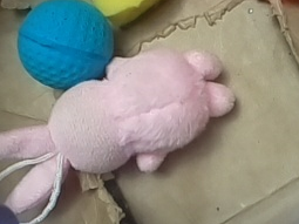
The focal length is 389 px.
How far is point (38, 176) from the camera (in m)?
0.16
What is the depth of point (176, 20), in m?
0.19
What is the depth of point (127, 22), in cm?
19.5
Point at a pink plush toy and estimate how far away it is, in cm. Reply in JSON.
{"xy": [133, 120], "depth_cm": 15.0}
